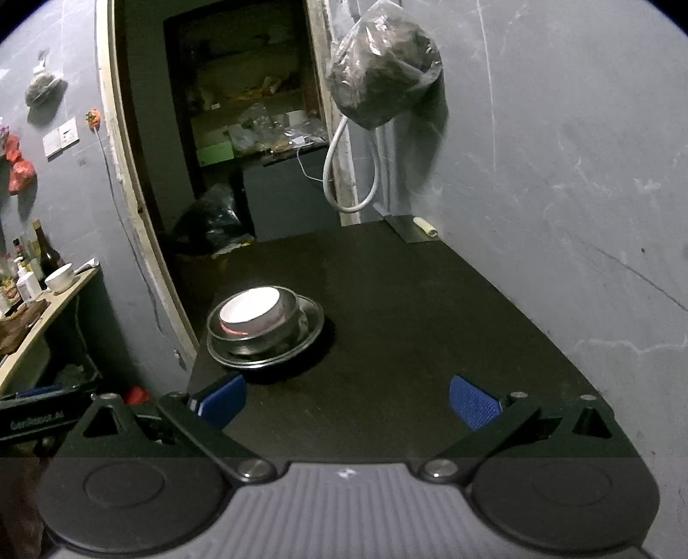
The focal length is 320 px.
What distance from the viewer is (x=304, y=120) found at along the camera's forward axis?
1933mm

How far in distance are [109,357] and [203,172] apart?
4.620ft

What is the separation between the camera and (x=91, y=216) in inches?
32.46

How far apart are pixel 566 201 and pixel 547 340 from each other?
0.596 feet

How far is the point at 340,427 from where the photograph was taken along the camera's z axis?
1.000 ft

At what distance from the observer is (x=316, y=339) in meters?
0.43

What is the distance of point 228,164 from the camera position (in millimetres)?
1941

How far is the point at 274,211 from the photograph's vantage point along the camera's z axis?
4.445 feet

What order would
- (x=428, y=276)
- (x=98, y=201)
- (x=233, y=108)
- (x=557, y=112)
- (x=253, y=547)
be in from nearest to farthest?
(x=253, y=547) < (x=557, y=112) < (x=428, y=276) < (x=98, y=201) < (x=233, y=108)

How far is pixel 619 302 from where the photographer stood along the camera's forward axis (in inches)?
9.45

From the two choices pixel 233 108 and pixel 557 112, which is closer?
pixel 557 112

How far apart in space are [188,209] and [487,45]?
1971 millimetres

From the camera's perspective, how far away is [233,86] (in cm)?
171.5

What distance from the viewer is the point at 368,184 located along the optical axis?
38.94 inches

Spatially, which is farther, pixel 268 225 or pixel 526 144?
pixel 268 225

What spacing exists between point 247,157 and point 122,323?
54.86 inches

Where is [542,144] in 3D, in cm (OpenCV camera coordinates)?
(23.2, -18.3, 29.8)

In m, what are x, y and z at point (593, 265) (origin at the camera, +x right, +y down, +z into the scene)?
(0.266, -0.035, 0.271)

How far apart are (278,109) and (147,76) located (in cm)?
95.9

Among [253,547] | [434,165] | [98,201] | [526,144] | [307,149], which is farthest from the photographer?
[307,149]

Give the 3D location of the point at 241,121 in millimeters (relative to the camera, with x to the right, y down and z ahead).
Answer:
(-737, -1210, 1859)

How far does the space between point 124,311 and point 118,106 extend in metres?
0.76

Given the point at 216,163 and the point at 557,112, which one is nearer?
the point at 557,112
